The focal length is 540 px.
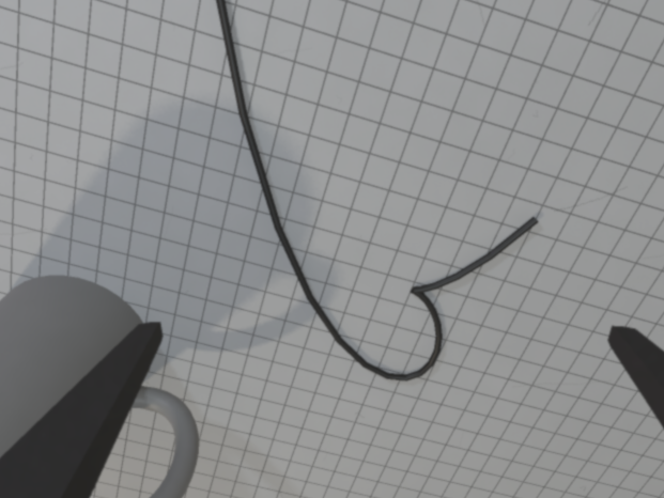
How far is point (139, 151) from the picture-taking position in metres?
0.22

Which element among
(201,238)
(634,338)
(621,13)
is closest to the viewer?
(634,338)

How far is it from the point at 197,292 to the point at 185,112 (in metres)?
0.08

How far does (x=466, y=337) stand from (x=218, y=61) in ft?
0.54

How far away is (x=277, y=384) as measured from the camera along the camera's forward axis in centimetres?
27.3

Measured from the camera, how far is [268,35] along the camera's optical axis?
20.0 centimetres

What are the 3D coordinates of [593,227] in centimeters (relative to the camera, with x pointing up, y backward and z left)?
(0.9, -23.0, -11.1)

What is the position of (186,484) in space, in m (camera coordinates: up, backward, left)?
(-0.092, -0.210, 0.057)

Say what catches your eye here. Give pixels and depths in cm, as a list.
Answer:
- mug (60,351): 21.0 cm

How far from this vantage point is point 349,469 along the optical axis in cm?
29.9

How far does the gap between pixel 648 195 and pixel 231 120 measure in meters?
0.17

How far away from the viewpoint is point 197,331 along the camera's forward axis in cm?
26.0

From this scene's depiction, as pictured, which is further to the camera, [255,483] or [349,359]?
[255,483]

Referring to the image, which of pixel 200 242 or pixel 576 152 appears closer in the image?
pixel 576 152

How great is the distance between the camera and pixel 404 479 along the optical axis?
11.83 inches

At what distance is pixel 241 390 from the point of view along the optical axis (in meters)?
0.28

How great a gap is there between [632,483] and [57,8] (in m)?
0.36

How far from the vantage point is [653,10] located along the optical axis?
0.19 meters
